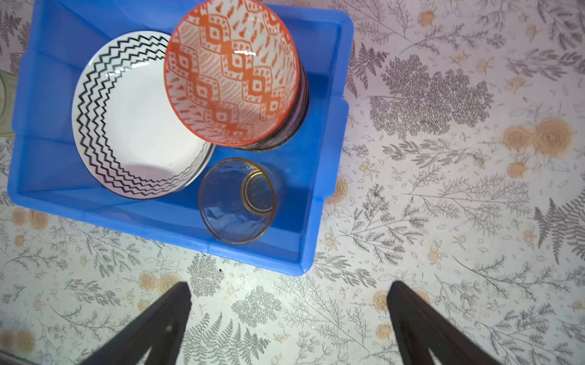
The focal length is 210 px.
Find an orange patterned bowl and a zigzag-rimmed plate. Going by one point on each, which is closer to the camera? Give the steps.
Orange patterned bowl: at (232, 71), depth: about 22.0 cm
Zigzag-rimmed plate: at (143, 155), depth: about 30.1 cm
Depths: 22.0 < 30.1
Closer to the camera: orange patterned bowl
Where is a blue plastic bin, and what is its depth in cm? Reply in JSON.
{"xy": [53, 185], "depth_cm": 27.3}
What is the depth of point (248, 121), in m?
0.219
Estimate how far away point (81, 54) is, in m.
0.277
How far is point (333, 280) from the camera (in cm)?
29.3
